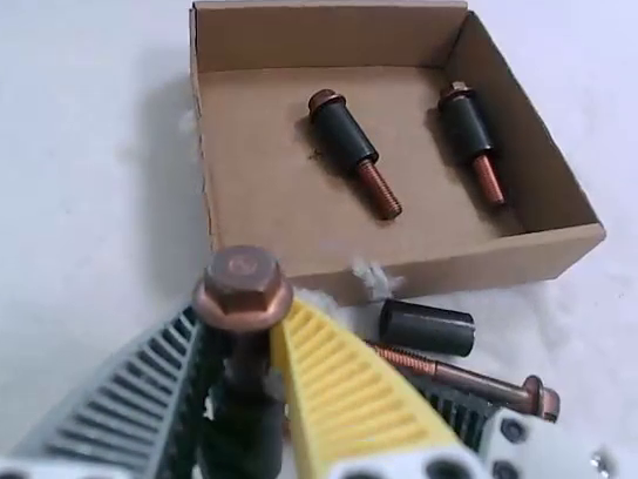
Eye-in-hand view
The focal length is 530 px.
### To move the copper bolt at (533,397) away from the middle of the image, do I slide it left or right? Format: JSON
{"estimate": "right"}

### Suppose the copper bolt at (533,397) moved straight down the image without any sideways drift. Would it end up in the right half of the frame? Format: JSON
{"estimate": "yes"}

